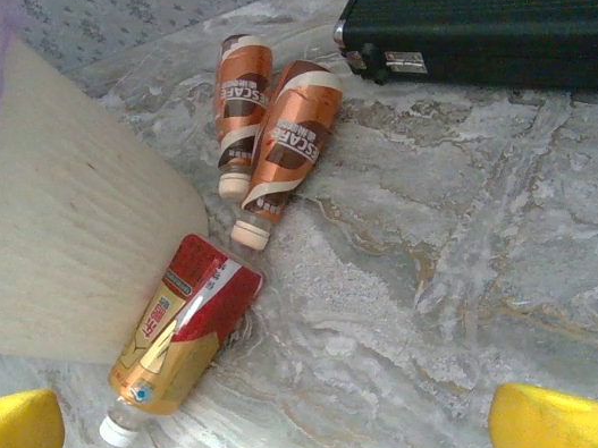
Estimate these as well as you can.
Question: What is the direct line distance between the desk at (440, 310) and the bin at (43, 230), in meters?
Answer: 0.273 meters.

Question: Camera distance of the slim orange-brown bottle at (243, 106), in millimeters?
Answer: 421 millimeters.

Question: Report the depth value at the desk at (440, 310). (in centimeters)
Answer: 30.3 centimeters.

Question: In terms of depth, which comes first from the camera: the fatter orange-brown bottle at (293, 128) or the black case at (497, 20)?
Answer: The black case.

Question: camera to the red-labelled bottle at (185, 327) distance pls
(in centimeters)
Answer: 33.9 centimeters.

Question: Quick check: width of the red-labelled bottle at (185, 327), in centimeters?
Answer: 6.6 centimeters.

